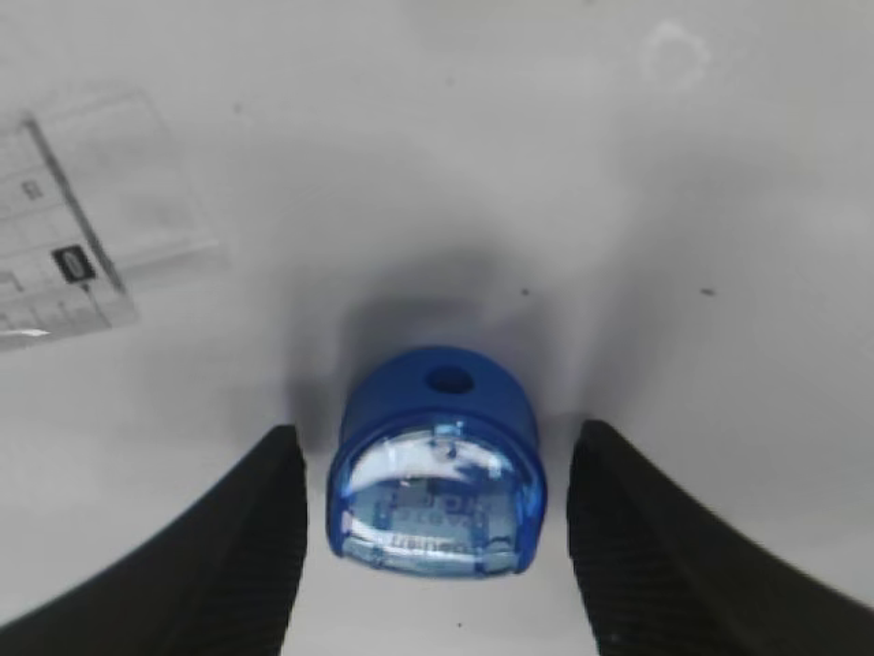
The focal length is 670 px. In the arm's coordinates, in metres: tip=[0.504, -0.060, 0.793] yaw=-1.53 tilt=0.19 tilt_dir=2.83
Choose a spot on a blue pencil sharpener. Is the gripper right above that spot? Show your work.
Blue pencil sharpener: at (437, 465)
Going straight down, the gripper lands at: (433, 445)
Offset right in the image ≈ 0.001 m
Offset up in the image ≈ 0.008 m (measured in the arm's xy plane; from this camera angle, the point appears below the landing spot)
Image right, in the arm's axes = (cos(yaw), sin(yaw)) = (cos(-1.53), sin(-1.53)) = (0.041, -0.999)
Image up, in the arm's axes = (-sin(yaw), cos(yaw)) = (0.999, 0.041)
Move = offset right × image right + offset up × image up = 0.001 × (0.041, -0.999) + 0.008 × (0.999, 0.041) = (0.008, -0.001) m
Target = tip + move = (0.504, -0.060) + (0.008, -0.001) = (0.512, -0.061) m
Length of the move = √(0.008² + (-0.001)²) = 0.008 m
Lined up (within 0.02 m)? 0.008 < 0.02, so yes
